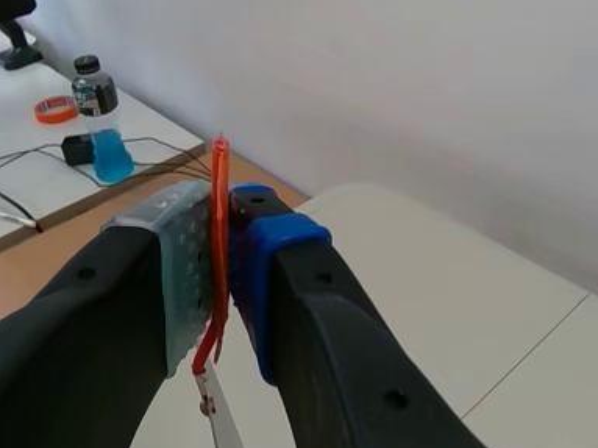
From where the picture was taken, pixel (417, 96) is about 771 mm away.
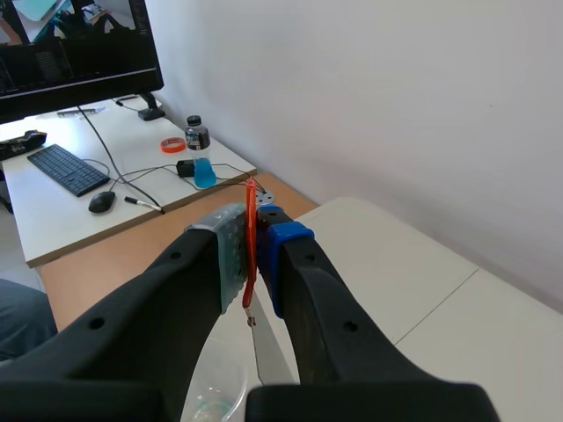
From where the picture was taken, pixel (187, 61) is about 1295 mm away.
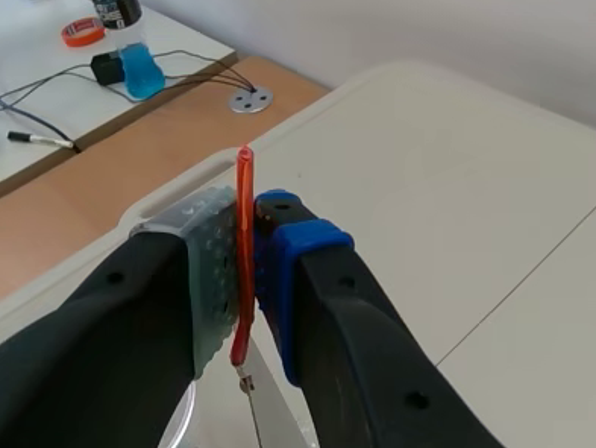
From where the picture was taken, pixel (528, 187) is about 474 mm away.
